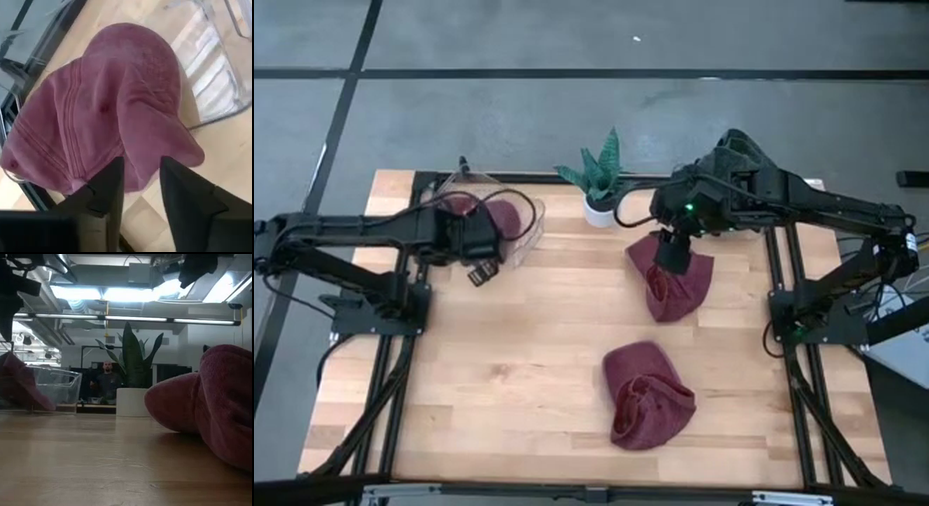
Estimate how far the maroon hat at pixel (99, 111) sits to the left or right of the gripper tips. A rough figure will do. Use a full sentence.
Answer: Laterally, the maroon hat at pixel (99, 111) lies away from the gripper tips by 0.02 m to the left.
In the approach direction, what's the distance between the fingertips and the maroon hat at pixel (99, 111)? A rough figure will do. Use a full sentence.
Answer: Counting only the direction the gripper points, the maroon hat at pixel (99, 111) is ahead of the jaw tips by 0.08 m.
